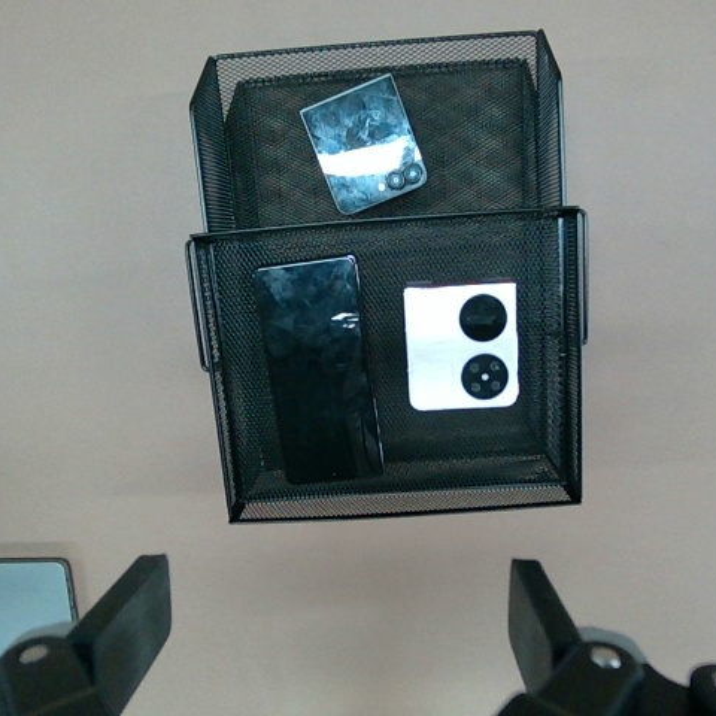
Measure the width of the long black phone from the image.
around 67 millimetres
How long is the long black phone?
around 156 millimetres
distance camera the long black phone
around 388 millimetres
